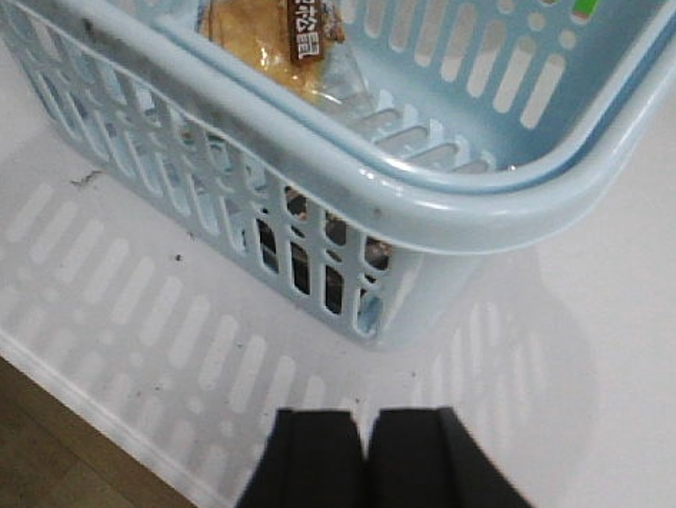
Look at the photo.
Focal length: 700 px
(1) need distance the spot at (53, 285) to the spot at (303, 357)
Report lengths in inches.
Solution: around 5.5 in
(2) Taking the spot at (327, 422) as the reference, how far behind it is the spot at (303, 357) in depth (inches)?
Solution: around 10.2 in
(3) Find the real distance, not the image one, between the spot at (82, 441) and the spot at (127, 491). Report lengths in inches.
Solution: around 4.4 in
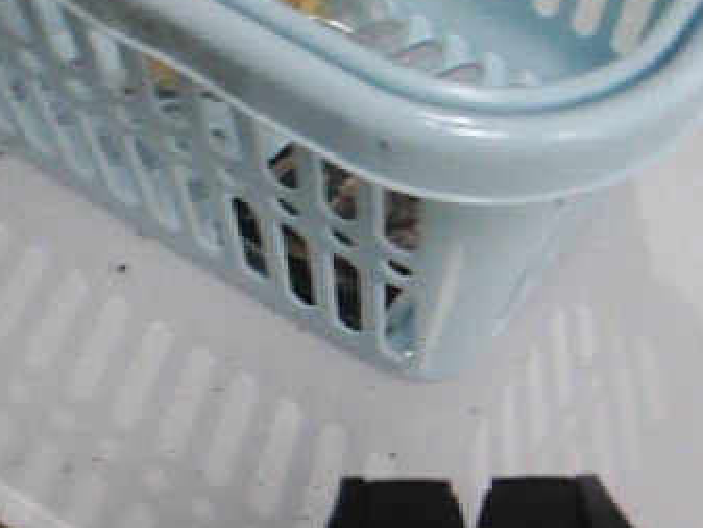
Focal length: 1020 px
(4) need distance the spot at (282, 433) to the spot at (430, 495)
Report lengths in inches.
Solution: around 10.3 in
(5) Taking the spot at (136, 474) as the reference, how far behind it is the spot at (485, 59) in depth (inches)?
Solution: around 3.7 in
(6) Find the real distance, not the image one, between the spot at (643, 307) and the spot at (345, 117). Report lengths in inches.
Solution: around 8.9 in
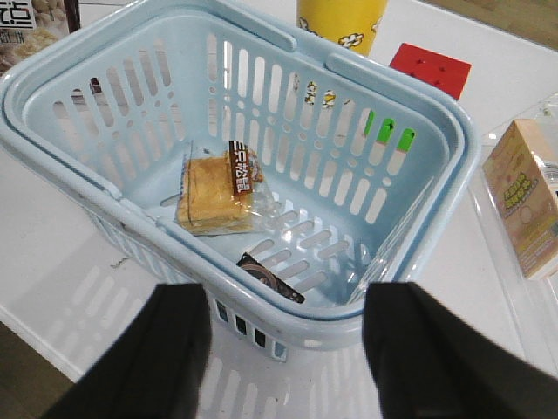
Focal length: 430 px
(7) need distance the spot at (502, 324) to the spot at (243, 297)
Report lengths in inches.
Solution: around 12.7 in
(8) Taking the spot at (377, 386) as the reference, how far behind it is the spot at (96, 355) in depth (inches)?
Solution: around 11.2 in
(9) Find the real distance, not the image one, between the spot at (246, 92) and the spot at (350, 381). Report lengths in inches.
Solution: around 11.7 in
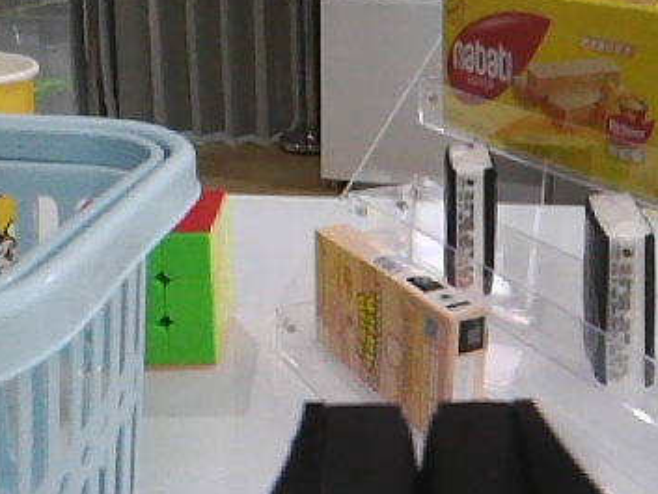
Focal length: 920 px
(10) need distance the spot at (258, 323) to the spot at (135, 403)
Report lengths in inches.
Solution: around 10.5 in
(11) Find the real distance, not the image one, between the spot at (591, 96) and the spot at (606, 8). Report lengths in inches.
Solution: around 1.8 in
